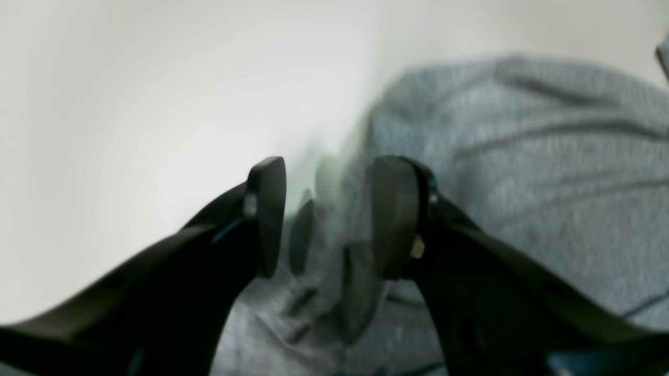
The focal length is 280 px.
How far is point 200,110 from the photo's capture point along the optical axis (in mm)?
193

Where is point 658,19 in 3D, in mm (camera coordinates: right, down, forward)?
(340, -184, 292)

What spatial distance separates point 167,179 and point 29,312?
104mm

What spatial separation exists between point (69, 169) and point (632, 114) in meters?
0.387

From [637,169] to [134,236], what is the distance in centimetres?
34.6

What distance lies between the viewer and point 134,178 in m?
0.179

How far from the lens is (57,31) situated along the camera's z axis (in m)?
0.184

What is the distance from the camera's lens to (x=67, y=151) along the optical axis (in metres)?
0.175

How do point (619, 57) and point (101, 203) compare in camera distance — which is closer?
point (101, 203)

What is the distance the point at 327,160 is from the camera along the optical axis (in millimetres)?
199

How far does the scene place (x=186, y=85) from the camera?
0.194 meters

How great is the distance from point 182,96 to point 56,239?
0.115 m

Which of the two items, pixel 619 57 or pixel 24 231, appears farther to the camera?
pixel 619 57

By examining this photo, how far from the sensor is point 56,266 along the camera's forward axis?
164 millimetres

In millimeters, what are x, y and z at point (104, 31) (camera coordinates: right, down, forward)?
(-160, -109, 190)

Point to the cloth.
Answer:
(523, 157)

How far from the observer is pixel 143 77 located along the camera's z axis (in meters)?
0.190
